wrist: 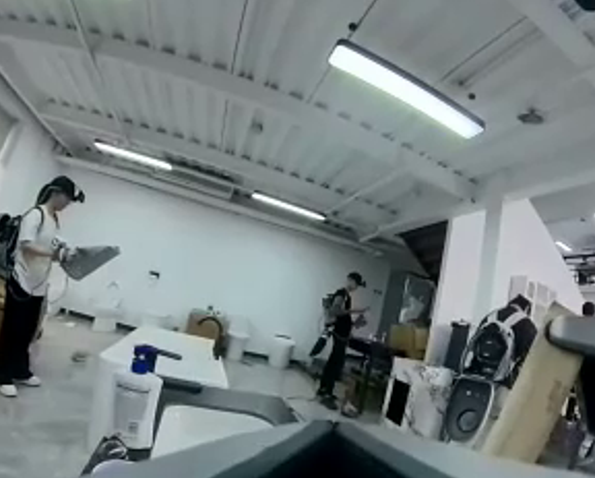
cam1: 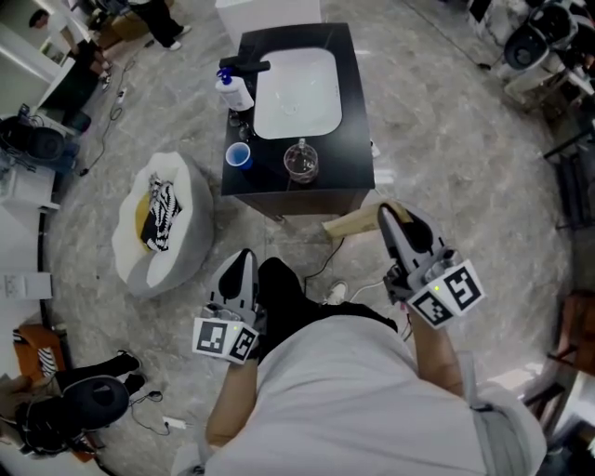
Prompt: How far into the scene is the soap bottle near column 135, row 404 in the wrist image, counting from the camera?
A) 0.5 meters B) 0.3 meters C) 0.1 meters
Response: A)

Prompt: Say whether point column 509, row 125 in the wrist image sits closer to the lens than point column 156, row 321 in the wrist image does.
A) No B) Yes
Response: B)

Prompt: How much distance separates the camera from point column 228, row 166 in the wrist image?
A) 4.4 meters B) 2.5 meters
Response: A)

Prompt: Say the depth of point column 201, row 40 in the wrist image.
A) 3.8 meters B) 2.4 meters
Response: B)

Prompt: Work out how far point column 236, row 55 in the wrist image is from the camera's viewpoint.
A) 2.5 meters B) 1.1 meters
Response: A)

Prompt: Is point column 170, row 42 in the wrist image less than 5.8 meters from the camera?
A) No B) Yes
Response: B)

